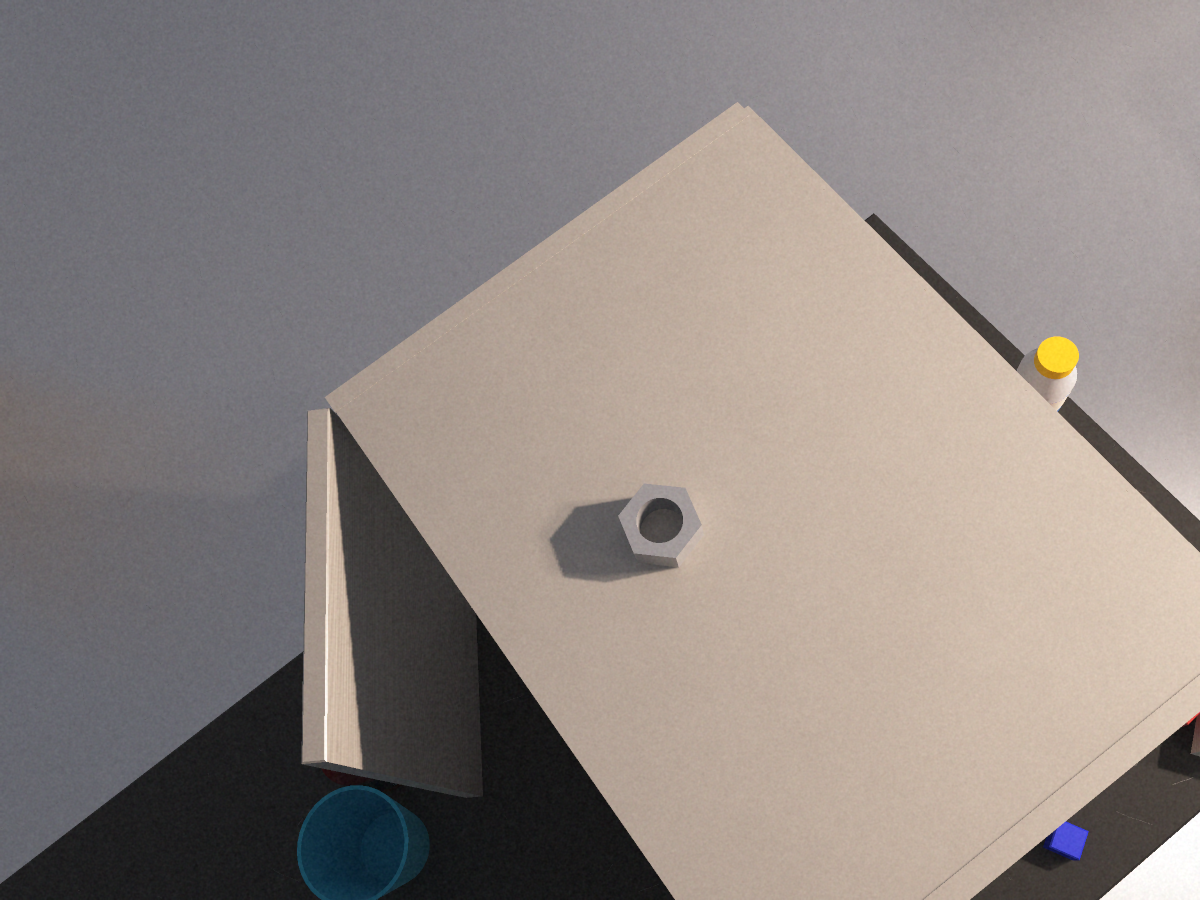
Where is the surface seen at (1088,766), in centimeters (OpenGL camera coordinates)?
(23.4, -15.2, -54.2)

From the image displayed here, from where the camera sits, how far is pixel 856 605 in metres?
0.58

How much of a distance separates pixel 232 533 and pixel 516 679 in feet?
3.21

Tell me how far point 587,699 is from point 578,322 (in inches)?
8.57

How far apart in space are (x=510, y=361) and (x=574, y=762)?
0.40 m

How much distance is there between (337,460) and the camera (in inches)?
26.37

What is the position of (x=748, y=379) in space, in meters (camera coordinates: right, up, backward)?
(0.083, 0.040, -0.635)

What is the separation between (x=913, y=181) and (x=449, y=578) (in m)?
1.24

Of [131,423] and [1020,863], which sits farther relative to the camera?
[131,423]

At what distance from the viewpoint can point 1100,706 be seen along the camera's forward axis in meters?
0.55

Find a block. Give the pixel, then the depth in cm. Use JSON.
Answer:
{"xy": [1067, 841], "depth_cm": 82.9}

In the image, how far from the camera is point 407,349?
672 mm

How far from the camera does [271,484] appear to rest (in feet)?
5.92

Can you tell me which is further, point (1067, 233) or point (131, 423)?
point (131, 423)

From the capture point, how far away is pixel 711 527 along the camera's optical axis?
0.61 metres

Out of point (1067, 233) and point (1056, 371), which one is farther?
point (1067, 233)

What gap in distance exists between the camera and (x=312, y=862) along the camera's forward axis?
2.759 ft

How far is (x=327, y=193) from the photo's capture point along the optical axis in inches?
77.92
